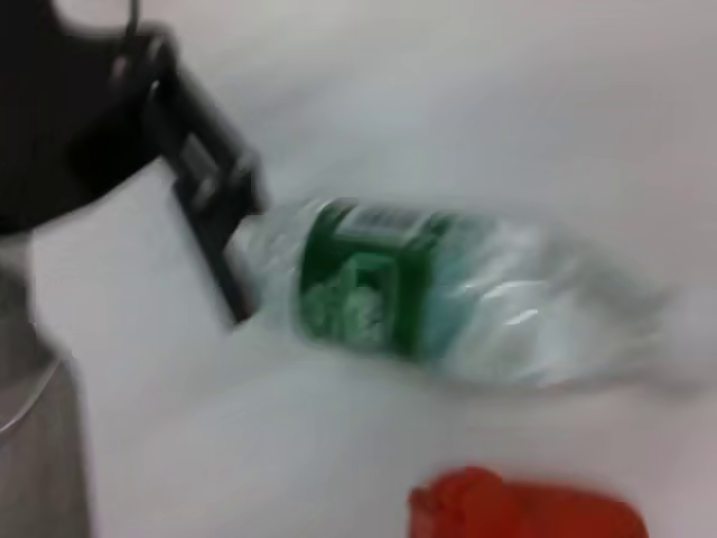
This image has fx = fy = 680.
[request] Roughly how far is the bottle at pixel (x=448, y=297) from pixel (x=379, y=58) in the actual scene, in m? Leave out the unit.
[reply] 0.178
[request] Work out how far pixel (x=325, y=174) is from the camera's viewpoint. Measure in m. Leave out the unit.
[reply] 0.353
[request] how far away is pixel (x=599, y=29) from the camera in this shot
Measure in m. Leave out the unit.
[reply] 0.330
